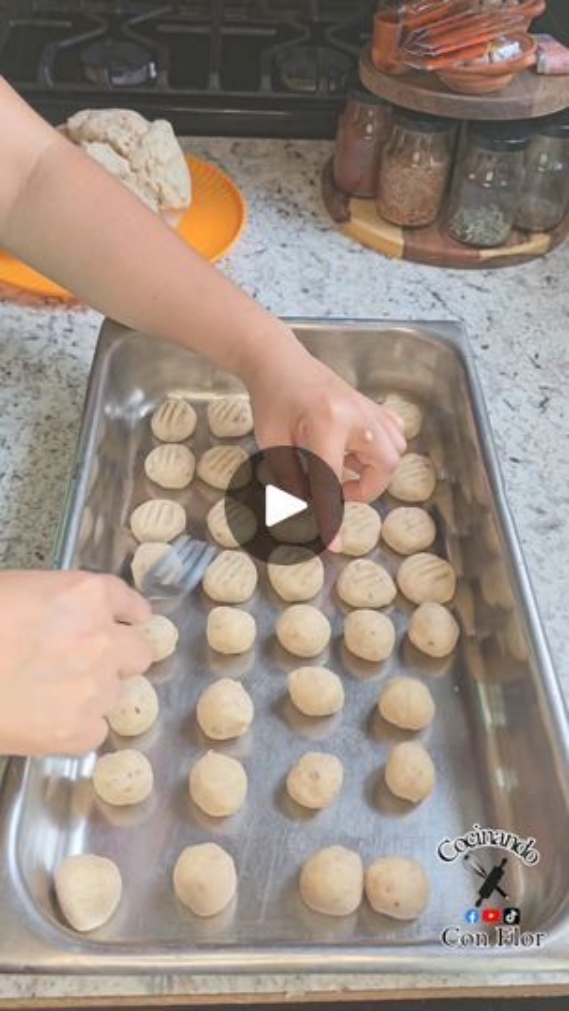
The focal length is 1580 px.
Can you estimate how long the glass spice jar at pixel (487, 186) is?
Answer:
9.5 centimeters.
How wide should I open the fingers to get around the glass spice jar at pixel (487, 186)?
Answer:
5.1 centimeters.
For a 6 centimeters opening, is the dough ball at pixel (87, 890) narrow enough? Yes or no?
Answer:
Yes.
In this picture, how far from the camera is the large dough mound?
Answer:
117.9 centimeters.
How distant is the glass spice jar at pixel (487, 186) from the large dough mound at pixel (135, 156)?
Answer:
27.5 centimeters.
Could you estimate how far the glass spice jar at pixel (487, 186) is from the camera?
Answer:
123.2 centimeters.
